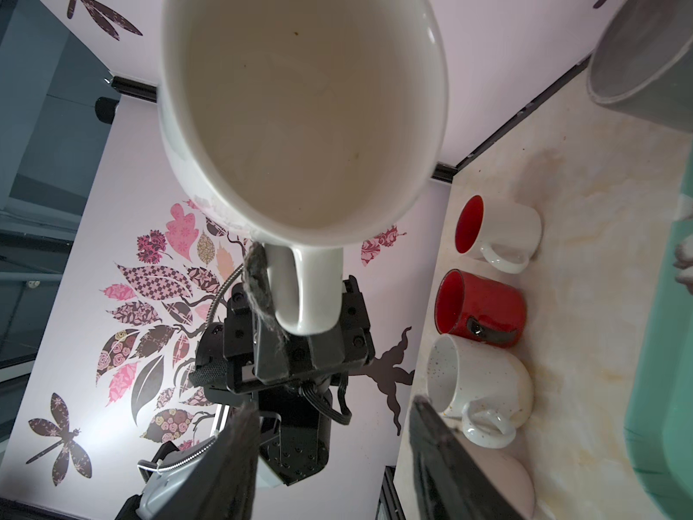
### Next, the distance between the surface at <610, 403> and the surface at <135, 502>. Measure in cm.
Around 50.6cm

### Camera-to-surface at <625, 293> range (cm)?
Around 27.1cm

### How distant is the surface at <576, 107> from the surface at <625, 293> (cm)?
Around 24.3cm

